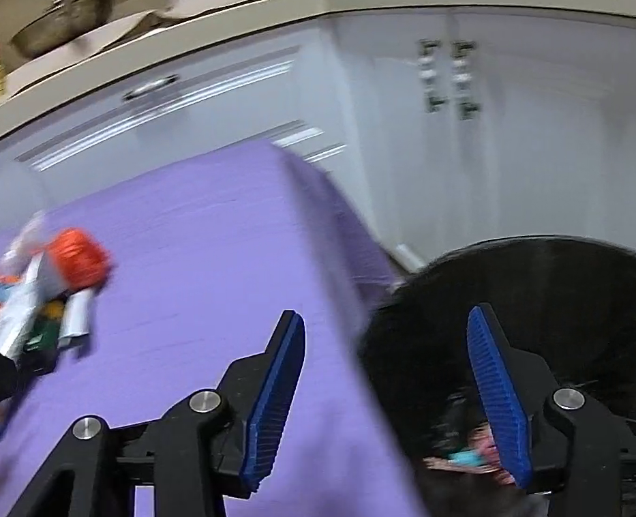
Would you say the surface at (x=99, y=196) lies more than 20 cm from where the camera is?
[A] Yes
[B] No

A

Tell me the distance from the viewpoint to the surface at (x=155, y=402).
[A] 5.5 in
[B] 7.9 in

B

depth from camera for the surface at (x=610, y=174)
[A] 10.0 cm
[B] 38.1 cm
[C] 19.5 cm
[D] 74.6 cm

B

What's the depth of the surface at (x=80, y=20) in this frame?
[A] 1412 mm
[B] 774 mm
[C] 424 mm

B

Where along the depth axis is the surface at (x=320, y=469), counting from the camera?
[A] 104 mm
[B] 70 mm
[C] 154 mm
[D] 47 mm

C

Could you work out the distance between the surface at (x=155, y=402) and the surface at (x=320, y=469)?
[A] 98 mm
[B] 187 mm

A

